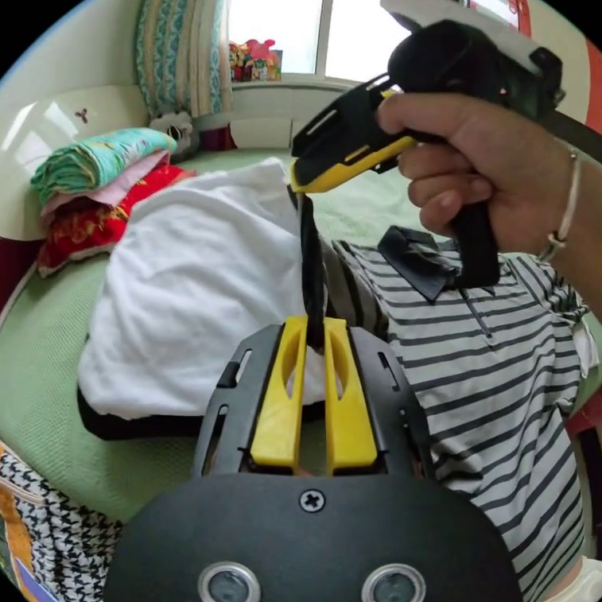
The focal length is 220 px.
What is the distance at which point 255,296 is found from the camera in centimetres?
24.6

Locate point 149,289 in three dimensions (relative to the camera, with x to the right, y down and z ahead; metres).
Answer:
(-0.161, -0.016, 0.210)

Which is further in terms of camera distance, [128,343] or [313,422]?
[313,422]

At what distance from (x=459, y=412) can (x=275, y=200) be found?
0.42m

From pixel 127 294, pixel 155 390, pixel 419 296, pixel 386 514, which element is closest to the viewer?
pixel 386 514

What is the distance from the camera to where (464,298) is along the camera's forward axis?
1.337 ft

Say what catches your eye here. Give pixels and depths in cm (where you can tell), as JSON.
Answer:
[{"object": "window", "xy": [322, 17]}, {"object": "white garment", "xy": [194, 294], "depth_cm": 22.2}, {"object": "grey-and-black striped shirt", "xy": [487, 390], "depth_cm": 26.4}, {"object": "green bed", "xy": [35, 390]}]

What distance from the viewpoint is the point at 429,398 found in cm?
26.4

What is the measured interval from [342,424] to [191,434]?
254 millimetres

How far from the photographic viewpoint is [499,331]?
1.141ft

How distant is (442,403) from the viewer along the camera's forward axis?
258 millimetres

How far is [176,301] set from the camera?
0.685 feet

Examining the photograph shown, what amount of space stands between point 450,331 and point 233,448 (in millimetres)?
410

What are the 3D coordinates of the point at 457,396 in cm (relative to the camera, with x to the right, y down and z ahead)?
(23.6, 13.7, 26.3)

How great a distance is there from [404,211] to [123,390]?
84.1cm

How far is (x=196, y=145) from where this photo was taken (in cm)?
123.4

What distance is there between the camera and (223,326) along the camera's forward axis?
215 millimetres

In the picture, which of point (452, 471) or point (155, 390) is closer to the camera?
point (155, 390)
